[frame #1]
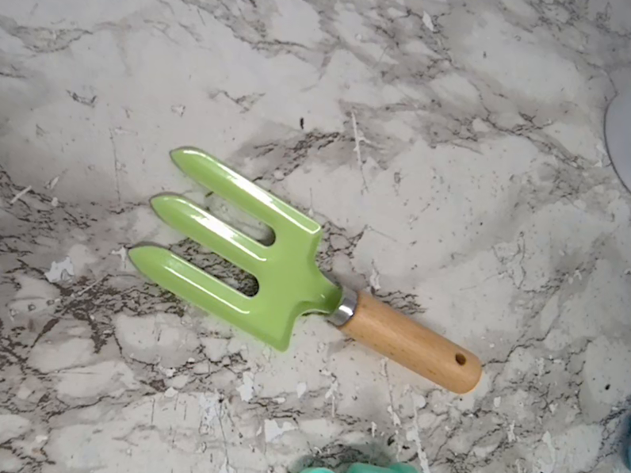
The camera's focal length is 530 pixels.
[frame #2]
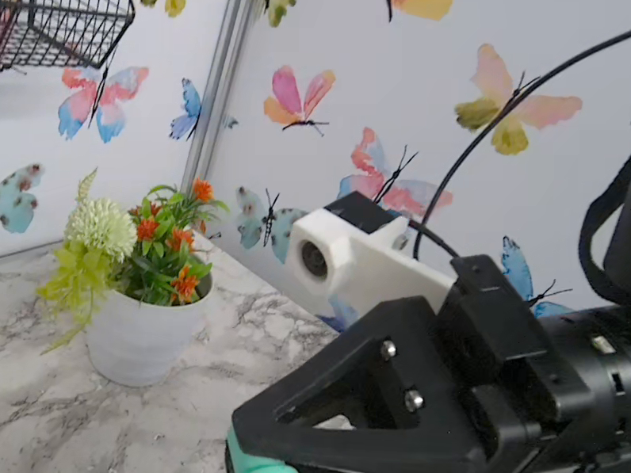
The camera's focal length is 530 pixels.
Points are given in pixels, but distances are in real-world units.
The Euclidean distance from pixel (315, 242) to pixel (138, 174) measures 642 mm.
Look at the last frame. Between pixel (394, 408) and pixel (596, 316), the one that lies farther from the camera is pixel (596, 316).
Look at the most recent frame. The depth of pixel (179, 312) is 480 mm.
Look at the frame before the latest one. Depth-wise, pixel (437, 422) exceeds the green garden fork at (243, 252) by 58 mm.
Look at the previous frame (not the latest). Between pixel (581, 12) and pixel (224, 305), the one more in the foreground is pixel (224, 305).
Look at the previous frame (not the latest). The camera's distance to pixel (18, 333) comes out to 194 mm.
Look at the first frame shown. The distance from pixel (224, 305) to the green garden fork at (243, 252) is 27 mm.
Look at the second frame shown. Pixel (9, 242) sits 636 mm from the camera.
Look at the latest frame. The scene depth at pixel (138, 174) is 807 mm.
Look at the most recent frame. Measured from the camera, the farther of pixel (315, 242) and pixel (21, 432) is pixel (21, 432).
